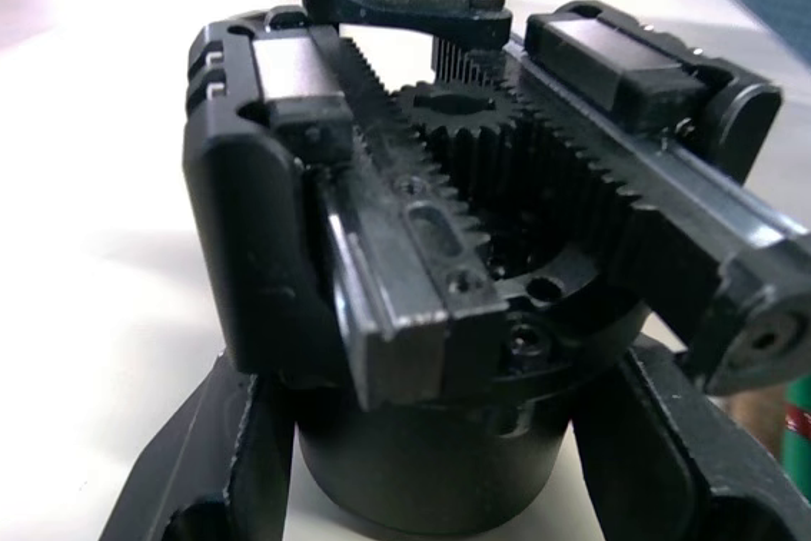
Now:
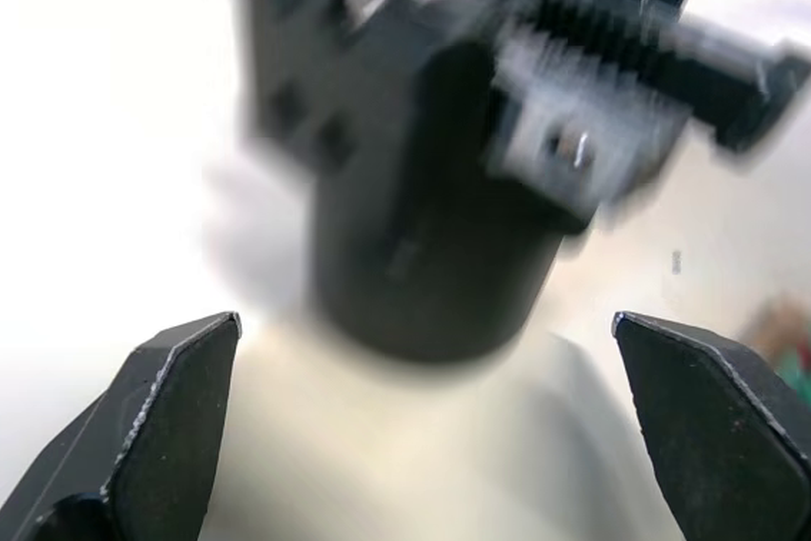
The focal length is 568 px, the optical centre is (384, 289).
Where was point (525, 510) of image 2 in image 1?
out of view
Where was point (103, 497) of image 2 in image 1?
on the gripper
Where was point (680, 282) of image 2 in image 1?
hidden
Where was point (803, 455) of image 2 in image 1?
on the gripper
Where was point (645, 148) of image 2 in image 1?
moved
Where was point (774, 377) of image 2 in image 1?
on the gripper
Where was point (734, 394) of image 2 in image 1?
on the gripper
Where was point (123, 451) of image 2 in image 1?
on the gripper
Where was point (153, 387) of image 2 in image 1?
on the gripper
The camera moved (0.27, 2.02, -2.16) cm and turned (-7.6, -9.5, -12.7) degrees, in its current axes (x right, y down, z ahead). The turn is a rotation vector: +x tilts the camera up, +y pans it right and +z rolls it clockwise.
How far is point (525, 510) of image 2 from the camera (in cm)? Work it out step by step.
Match in image 1: out of view, so can't triangulate
Depth ≈ 9.0 cm
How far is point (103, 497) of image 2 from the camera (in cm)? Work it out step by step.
Match in image 1: it moves with the camera, so can't triangulate
Depth ≈ 5.7 cm
